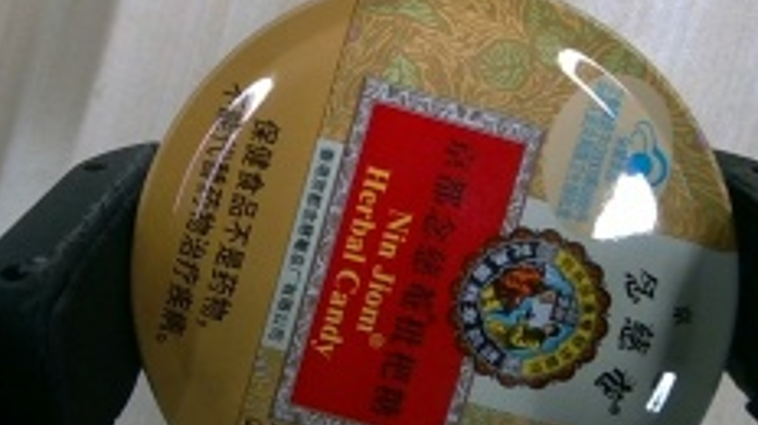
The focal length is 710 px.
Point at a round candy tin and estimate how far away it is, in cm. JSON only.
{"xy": [436, 259], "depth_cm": 7.6}
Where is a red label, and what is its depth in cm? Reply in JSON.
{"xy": [436, 174], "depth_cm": 7.6}
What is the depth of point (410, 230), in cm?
7.6
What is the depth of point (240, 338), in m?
0.078
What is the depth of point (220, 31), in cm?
15.8
